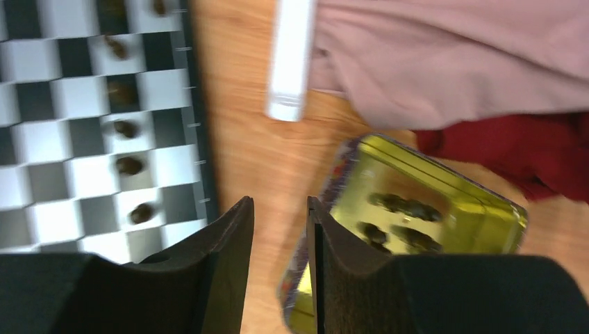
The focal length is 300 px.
The yellow tin @ x=444, y=195 lies at a distance from point x=250, y=52 of about 23.5 centimetres.
Point x=492, y=133 lies at a distance from point x=83, y=72 of about 36.3 centimetres.
Point x=30, y=244 lies at a distance from point x=271, y=124 of about 21.3 centimetres.
Point x=48, y=182 lies at a distance from point x=151, y=217 of about 8.2 centimetres.
Looking through the camera, point x=83, y=72 is about 23.4 centimetres away.
